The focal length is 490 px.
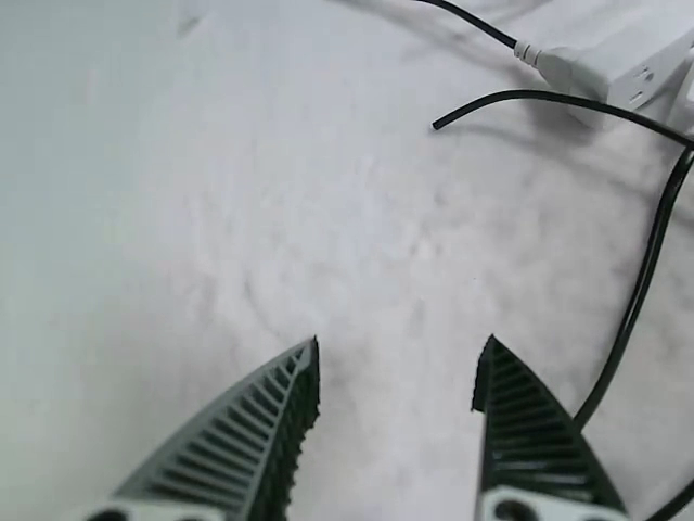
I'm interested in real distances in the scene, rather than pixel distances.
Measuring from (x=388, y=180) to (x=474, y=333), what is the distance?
0.082m

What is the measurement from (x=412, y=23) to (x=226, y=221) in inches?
5.84

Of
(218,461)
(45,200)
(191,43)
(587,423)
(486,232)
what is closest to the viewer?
(218,461)

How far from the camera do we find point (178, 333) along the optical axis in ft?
0.714

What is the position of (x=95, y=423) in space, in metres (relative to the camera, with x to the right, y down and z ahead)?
(-0.107, 0.068, 0.208)

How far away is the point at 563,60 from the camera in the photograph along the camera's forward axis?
8.07 inches

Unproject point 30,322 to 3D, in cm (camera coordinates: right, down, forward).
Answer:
(-15.4, 3.0, 23.8)

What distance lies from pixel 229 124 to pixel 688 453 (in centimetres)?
24.6

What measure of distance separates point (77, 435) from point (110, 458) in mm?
20

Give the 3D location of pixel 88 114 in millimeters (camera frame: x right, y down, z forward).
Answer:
(-156, -88, 295)

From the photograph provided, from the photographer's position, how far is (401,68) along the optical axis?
256mm

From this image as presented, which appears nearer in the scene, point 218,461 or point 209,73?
point 218,461

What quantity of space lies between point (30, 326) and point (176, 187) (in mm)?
96

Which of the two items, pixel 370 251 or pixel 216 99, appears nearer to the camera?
pixel 370 251

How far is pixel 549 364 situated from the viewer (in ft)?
0.587

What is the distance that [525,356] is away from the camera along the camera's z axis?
0.597 feet

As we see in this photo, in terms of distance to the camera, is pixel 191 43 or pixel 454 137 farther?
pixel 191 43

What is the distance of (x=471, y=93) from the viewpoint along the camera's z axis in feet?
0.785

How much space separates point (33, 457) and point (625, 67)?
28.7cm

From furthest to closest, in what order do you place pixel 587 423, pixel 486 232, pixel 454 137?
pixel 454 137 > pixel 486 232 > pixel 587 423

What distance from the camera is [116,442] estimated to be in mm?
202

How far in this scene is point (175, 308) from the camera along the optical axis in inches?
8.80

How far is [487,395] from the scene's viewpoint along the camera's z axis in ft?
0.338
